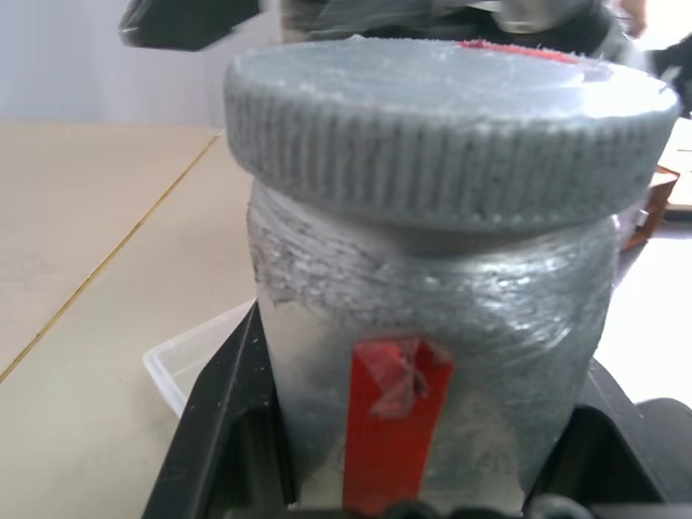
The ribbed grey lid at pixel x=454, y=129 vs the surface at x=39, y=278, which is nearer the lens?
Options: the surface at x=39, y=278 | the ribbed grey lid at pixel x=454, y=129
the ribbed grey lid at pixel x=454, y=129

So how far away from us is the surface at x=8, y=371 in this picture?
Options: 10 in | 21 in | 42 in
10 in

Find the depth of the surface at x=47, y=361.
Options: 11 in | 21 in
11 in

